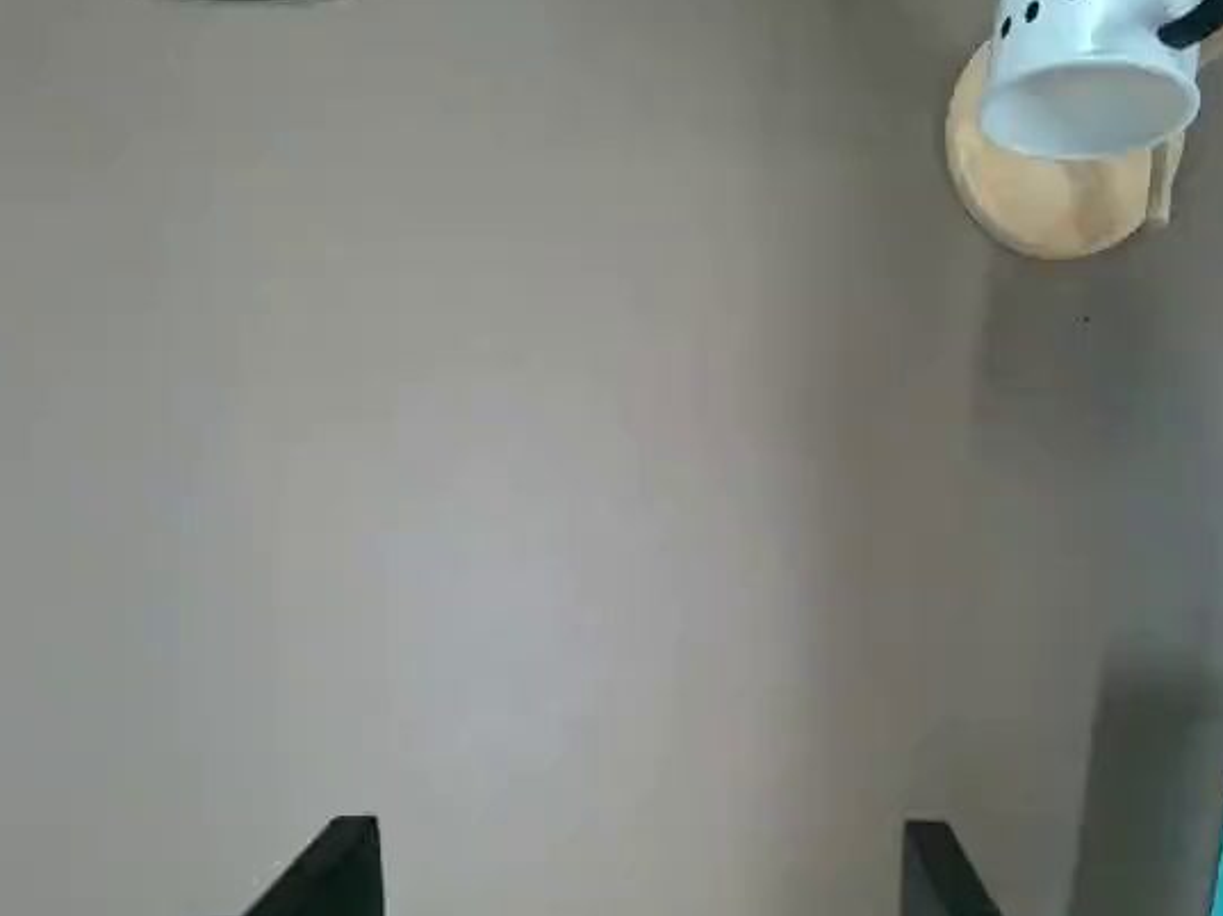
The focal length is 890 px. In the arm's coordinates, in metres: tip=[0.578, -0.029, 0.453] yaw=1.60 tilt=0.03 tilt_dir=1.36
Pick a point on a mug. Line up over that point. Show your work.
Mug: at (1092, 67)
Spot straight below the gripper: (672, 531)
Offset right in the picture ≈ 0.181 m
Offset up in the picture ≈ 0.220 m
Picture right, in the arm's axes = (cos(yaw), sin(yaw)) = (cos(1.60), sin(1.60)) = (-0.029, 1.000)
Picture up, in the arm's axes = (-sin(yaw), cos(yaw)) = (-1.000, -0.029)
Move = offset right * picture right + offset up * picture up = 0.181 * (-0.029, 1.000) + 0.220 * (-1.000, -0.029) = (-0.225, 0.175) m
New position = tip + move = (0.578, -0.029) + (-0.225, 0.175) = (0.353, 0.146) m
Length of the move = sqrt((-0.225)^2 + 0.175^2) = 0.285 m
Lined up before moving (within 0.02 m)? 0.285 >= 0.02, so no
